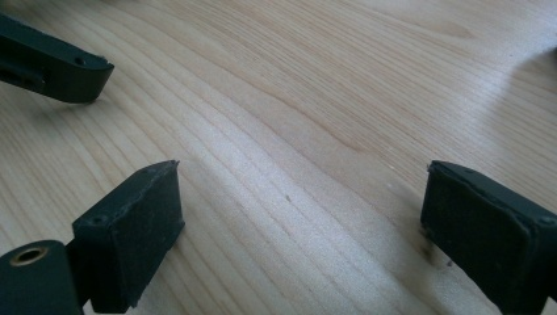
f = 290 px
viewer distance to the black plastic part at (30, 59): 4 in
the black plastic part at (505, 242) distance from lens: 3 in
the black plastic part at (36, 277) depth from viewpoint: 2 in
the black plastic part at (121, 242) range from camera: 3 in
